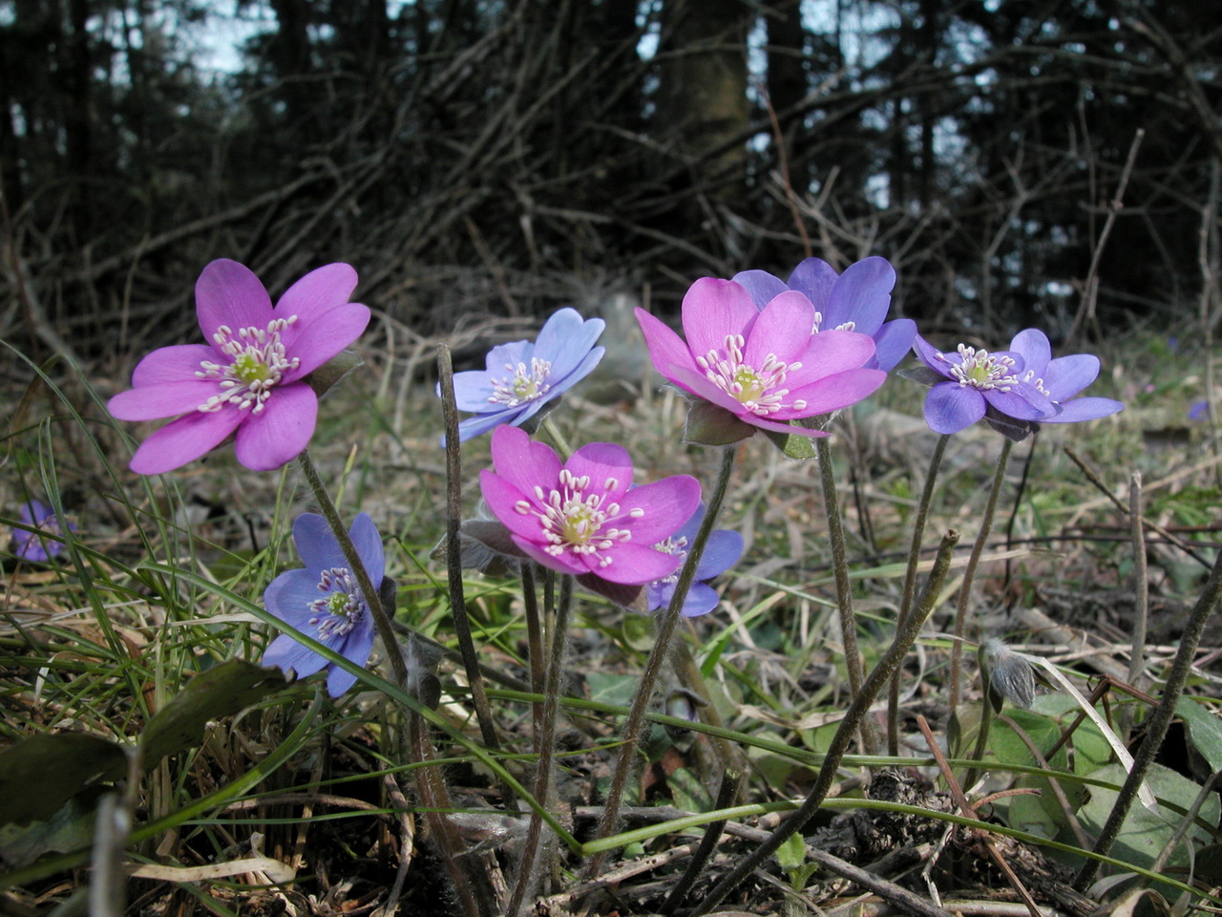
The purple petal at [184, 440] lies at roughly 92 mm from the camera.
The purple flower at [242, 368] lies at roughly 99 mm from the camera.
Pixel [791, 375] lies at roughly 105 mm from the camera.
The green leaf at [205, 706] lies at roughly 95 mm from the camera.
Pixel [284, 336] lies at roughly 100 mm from the camera.
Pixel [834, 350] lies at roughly 105 mm from the camera.
